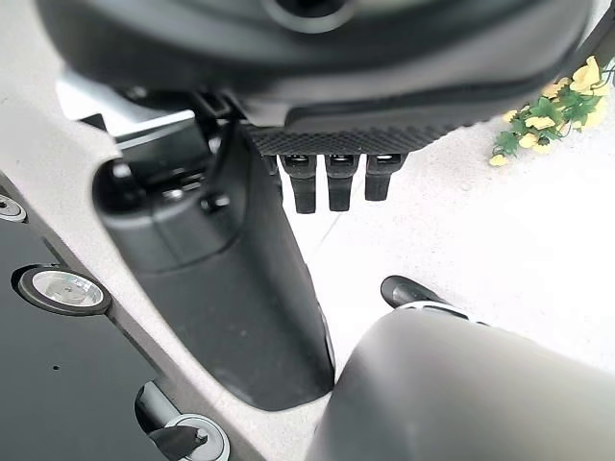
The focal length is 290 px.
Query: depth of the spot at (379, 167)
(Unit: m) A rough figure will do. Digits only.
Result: 0.13
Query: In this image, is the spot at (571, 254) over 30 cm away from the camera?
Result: yes
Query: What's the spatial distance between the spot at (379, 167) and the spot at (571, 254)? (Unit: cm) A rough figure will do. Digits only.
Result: 58
